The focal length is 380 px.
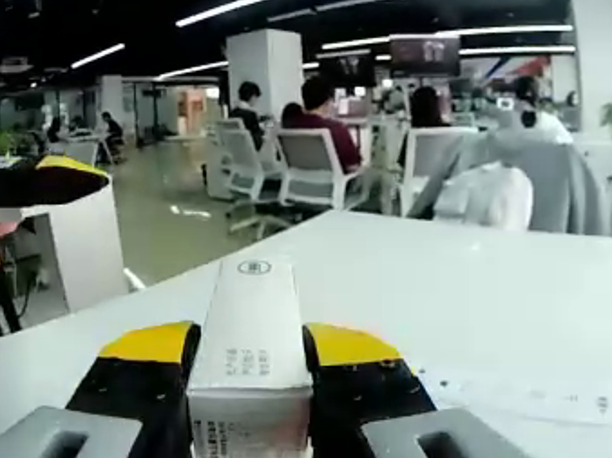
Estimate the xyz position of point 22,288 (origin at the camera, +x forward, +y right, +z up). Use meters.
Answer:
(1.955, -1.770, -0.481)

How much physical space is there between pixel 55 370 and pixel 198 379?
18.03 inches

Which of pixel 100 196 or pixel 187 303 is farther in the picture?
pixel 100 196

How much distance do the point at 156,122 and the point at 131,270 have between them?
3.279 m

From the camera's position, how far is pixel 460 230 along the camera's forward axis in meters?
0.904

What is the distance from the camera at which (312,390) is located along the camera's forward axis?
0.281 ft

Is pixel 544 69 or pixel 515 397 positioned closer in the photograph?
pixel 515 397

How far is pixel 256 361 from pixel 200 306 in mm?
544

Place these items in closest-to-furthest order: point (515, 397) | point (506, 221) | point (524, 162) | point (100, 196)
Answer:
point (515, 397) < point (506, 221) < point (524, 162) < point (100, 196)

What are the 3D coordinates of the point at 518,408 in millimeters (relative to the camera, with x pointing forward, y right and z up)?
(343, 238, -207)

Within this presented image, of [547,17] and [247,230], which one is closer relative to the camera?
[247,230]

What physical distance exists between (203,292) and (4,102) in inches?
216.20

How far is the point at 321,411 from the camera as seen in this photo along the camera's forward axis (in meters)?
0.076

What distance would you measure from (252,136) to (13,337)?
2.556 m

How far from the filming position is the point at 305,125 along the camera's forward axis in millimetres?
2404

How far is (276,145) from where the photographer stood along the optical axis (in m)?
2.561

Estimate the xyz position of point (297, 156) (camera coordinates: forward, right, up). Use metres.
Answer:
(2.457, -0.049, 0.468)

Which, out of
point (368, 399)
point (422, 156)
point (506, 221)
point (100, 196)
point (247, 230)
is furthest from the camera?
point (247, 230)

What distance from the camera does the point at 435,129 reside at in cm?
202.5

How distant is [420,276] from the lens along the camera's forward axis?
2.271 feet

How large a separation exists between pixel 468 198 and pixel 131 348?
1092mm

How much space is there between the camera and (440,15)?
15.832 ft

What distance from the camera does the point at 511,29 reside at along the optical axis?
467.8 cm
